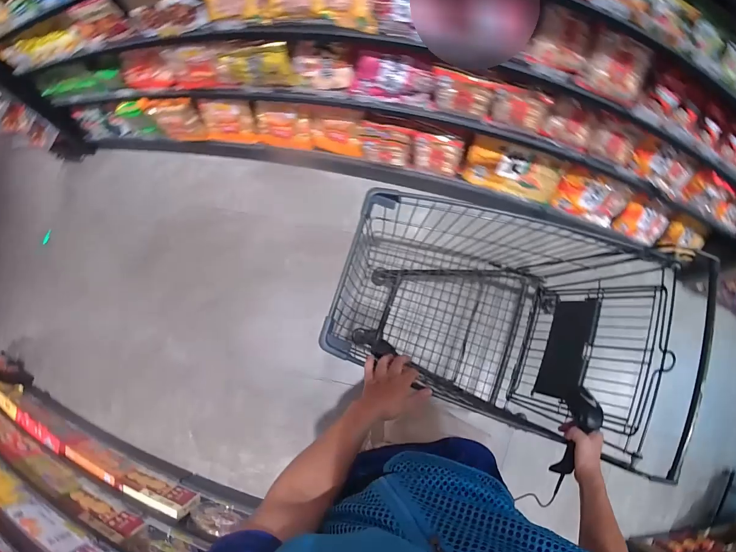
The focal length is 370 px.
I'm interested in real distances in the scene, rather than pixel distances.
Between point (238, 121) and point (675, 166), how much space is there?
5.183 feet

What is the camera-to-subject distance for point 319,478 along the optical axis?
0.390 m

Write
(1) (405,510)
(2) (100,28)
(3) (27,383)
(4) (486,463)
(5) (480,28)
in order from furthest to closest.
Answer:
(3) (27,383), (2) (100,28), (5) (480,28), (4) (486,463), (1) (405,510)

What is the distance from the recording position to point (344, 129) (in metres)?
1.292

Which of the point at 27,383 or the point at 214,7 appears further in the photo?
the point at 27,383

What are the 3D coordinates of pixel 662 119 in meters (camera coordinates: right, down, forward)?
(0.819, -0.433, 0.711)

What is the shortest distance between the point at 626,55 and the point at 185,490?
6.447 feet

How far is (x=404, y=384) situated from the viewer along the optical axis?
632mm

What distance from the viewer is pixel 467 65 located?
2.670 feet

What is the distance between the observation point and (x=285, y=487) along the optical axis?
0.368 m

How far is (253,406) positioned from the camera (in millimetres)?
1407

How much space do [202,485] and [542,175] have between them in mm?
1778

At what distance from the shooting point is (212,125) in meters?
1.360

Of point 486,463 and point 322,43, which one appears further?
point 322,43

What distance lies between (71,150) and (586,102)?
245.3 cm

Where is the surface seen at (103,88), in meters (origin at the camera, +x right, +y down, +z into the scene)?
(-1.042, -0.780, 1.072)

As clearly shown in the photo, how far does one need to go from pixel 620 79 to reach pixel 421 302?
0.830 metres

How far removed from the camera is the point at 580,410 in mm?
553

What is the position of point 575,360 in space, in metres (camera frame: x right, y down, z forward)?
(0.510, 0.198, 0.790)

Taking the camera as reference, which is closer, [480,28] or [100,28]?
[480,28]

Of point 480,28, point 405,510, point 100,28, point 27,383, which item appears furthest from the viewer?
point 27,383

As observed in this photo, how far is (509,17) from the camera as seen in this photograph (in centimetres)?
61.9

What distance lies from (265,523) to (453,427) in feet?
1.422
